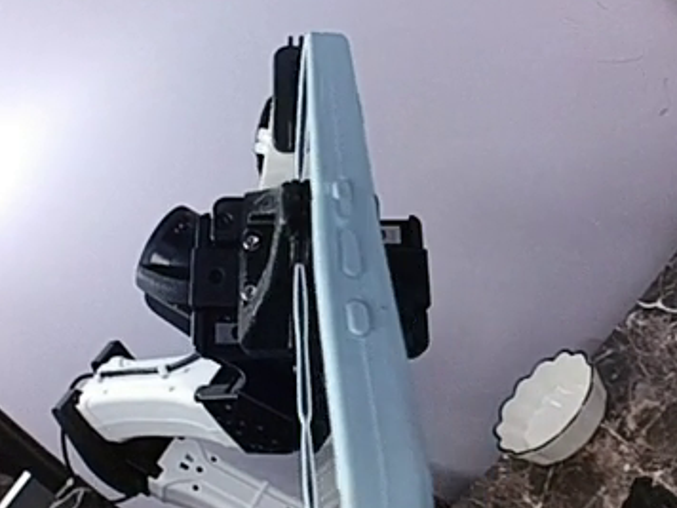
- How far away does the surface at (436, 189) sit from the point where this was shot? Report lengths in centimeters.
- ~74.3 centimetres
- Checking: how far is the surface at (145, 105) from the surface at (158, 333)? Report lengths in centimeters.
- ~25.9 centimetres
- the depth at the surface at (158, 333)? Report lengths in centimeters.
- ~73.2 centimetres
